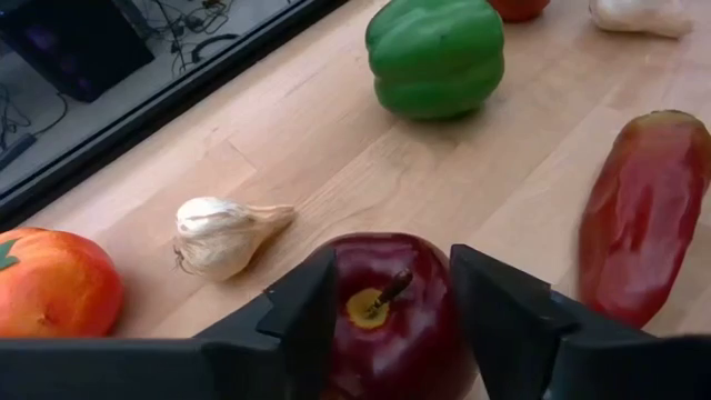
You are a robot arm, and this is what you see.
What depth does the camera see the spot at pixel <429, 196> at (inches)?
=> 8.7 inches
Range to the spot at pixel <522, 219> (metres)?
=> 0.201 metres
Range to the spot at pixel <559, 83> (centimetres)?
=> 25.0 centimetres
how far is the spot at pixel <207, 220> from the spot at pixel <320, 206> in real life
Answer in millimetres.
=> 71 millimetres
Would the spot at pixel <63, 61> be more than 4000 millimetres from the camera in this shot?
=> no
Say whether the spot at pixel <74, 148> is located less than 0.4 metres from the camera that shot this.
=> yes
